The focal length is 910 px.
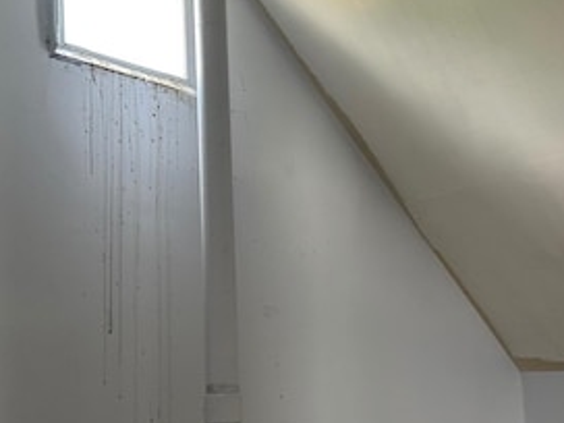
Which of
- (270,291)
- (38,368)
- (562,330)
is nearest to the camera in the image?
(38,368)

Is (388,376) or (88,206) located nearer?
(88,206)

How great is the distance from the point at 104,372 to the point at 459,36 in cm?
177

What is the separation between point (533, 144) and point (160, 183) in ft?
4.92

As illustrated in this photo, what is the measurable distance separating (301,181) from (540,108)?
1.03 metres

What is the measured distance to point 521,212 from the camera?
157 inches

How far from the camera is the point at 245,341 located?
3485 mm

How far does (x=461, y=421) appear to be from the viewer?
4.44m

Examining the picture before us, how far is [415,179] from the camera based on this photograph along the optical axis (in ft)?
13.6

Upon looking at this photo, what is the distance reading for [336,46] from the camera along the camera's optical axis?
3.77m

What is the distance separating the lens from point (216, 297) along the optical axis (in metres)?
2.88

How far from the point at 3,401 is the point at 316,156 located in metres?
1.78

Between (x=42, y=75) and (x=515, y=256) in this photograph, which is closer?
(x=42, y=75)

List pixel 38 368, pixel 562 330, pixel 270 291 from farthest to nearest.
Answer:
1. pixel 562 330
2. pixel 270 291
3. pixel 38 368

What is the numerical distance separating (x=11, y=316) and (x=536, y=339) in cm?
283

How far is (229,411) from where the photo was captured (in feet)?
9.22

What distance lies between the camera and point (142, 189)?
10.6 feet

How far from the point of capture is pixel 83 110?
10.2 feet

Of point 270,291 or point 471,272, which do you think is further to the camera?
point 471,272

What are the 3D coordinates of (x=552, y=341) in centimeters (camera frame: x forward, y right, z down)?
(456, 139, 66)

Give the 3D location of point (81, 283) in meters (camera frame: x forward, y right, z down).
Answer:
(2.99, -0.65, 0.23)

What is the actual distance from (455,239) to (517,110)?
3.15ft

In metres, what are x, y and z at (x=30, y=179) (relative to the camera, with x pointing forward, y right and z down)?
(2.91, -0.79, -0.10)
